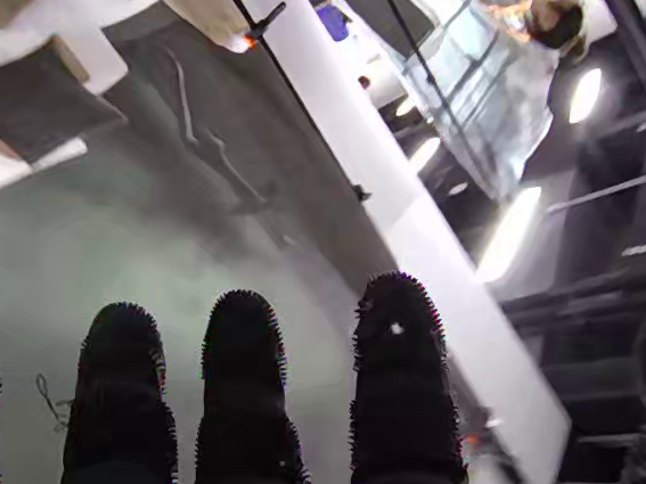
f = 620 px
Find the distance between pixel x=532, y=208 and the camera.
4.69 meters
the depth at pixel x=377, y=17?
2.18 meters
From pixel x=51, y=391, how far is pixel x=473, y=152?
1.80 meters
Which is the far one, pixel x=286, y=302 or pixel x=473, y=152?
pixel x=473, y=152
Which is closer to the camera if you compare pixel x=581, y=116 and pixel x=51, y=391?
pixel x=51, y=391
